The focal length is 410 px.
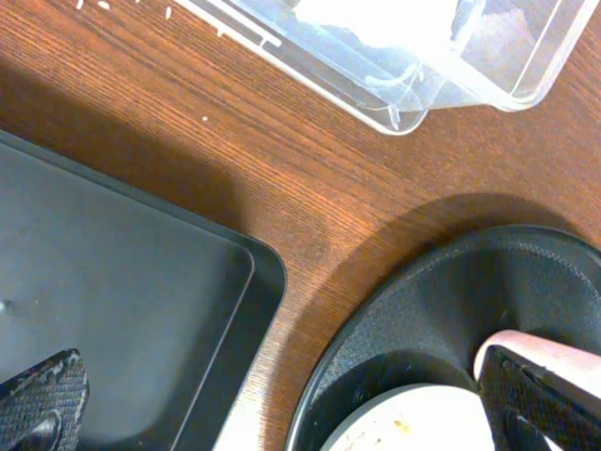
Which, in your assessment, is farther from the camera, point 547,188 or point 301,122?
point 547,188

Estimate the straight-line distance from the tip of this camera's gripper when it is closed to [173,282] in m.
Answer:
0.170

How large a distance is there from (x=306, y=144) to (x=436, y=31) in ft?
0.384

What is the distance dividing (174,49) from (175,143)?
5.5 centimetres

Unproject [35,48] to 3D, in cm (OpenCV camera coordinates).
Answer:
(-14.3, -9.6, 21.3)

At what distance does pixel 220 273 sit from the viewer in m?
0.258

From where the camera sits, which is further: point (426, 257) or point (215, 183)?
point (426, 257)

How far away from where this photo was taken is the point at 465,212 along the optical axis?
32.0cm

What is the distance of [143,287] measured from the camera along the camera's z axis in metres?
0.243

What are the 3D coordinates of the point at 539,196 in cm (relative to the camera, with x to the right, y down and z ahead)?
(19.8, -2.4, 34.3)

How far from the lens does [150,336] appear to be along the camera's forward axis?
0.247 m

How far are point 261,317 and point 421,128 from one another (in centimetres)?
17.6

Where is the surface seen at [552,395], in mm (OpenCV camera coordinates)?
(44, 30, 72)

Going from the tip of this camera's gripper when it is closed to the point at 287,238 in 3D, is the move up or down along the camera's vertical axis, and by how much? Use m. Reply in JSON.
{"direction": "up", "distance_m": 0.025}

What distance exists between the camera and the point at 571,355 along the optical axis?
28.1 cm

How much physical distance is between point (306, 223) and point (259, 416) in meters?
0.139

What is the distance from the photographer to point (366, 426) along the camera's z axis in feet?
0.961

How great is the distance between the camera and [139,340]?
24.5cm

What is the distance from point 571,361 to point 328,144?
216 millimetres

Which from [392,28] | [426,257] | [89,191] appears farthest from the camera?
[426,257]

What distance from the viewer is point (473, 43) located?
26.8cm

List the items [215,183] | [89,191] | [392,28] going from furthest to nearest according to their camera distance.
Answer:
[215,183] > [89,191] > [392,28]

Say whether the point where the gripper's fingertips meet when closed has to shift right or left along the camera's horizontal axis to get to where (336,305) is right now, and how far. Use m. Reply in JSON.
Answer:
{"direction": "right", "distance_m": 0.030}

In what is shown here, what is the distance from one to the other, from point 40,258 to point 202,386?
0.410 feet

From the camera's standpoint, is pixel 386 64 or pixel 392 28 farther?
pixel 386 64

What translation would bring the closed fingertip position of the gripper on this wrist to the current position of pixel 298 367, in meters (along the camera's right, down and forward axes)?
(0.003, 0.067, 0.193)

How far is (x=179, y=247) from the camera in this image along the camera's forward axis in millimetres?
247
